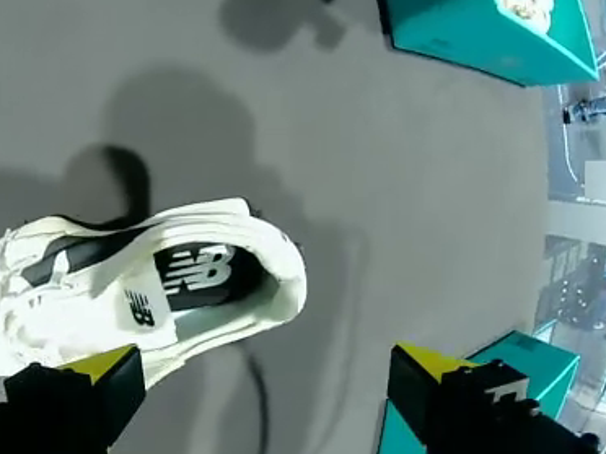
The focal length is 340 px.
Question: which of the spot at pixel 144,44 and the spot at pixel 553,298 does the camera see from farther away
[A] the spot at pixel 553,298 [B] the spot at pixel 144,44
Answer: [A]

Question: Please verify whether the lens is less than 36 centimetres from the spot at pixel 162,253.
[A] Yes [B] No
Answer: [A]

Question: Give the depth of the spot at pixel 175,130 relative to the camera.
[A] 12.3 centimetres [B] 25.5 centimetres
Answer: [B]

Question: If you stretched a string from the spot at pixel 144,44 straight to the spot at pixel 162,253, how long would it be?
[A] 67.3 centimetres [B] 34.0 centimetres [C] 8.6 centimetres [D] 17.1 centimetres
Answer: [D]

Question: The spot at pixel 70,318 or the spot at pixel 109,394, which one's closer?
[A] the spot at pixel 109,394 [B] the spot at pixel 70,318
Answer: [A]

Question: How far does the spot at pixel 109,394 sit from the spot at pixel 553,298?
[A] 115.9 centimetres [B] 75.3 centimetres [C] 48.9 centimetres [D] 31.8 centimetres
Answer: [B]

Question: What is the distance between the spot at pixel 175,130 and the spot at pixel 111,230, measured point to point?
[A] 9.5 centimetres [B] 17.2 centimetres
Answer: [A]

